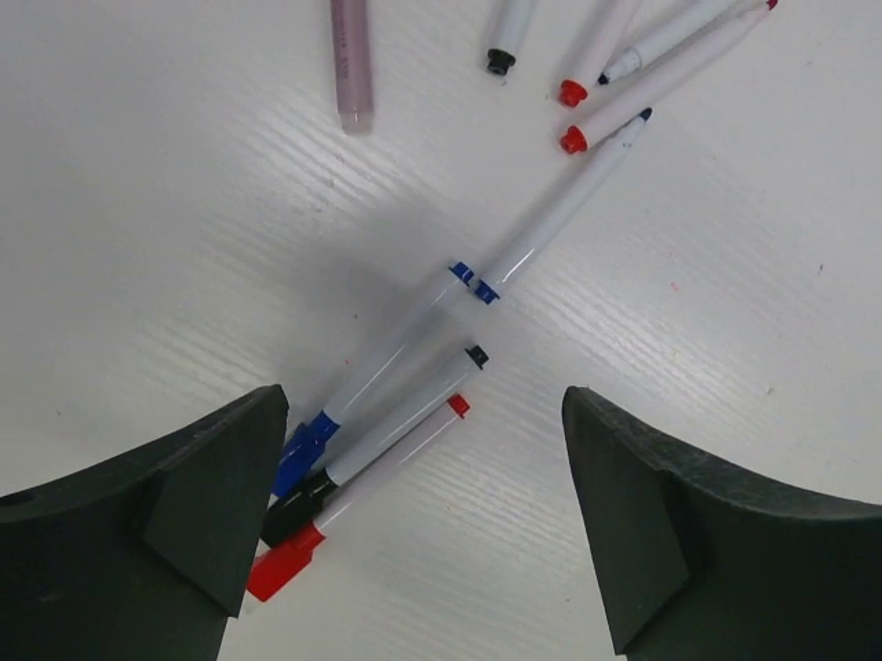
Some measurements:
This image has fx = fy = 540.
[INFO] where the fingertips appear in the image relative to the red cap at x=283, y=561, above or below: above
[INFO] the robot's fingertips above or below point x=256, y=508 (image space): above
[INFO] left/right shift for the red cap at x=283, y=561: left by 53 millimetres
